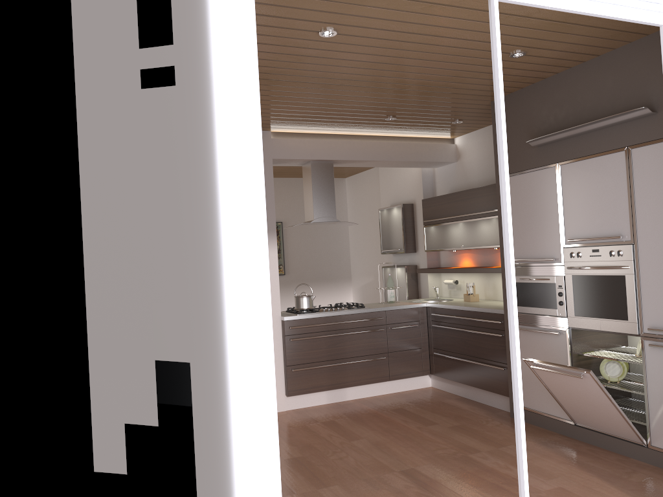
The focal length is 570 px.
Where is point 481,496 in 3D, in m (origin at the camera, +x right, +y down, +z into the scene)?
(0.87, 1.44, 3.34)

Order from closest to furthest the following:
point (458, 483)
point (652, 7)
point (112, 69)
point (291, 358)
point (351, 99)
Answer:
point (112, 69) < point (652, 7) < point (458, 483) < point (351, 99) < point (291, 358)

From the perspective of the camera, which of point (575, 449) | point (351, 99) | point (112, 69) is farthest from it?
point (351, 99)

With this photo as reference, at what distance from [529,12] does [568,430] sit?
2974mm

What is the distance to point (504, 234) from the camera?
2387 millimetres

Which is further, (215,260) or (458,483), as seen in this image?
(458,483)

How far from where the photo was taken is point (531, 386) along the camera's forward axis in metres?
4.65

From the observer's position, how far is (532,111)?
4.49 m

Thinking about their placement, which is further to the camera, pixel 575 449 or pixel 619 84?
pixel 575 449

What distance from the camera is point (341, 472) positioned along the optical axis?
12.6 feet

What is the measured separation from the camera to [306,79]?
4048mm

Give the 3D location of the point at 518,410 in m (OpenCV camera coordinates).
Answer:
(0.76, 0.66, 2.34)

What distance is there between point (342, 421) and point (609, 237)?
2.66 metres

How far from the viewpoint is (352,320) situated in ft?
18.7

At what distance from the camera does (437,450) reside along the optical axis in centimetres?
417

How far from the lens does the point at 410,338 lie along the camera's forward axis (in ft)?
19.6

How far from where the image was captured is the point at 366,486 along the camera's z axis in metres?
3.57

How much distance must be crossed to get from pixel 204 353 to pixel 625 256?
120 inches

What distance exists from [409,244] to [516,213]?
2.33 meters

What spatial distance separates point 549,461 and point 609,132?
7.33 ft

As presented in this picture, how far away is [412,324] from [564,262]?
6.84ft

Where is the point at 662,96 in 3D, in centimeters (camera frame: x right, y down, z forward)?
(201, -92, 349)
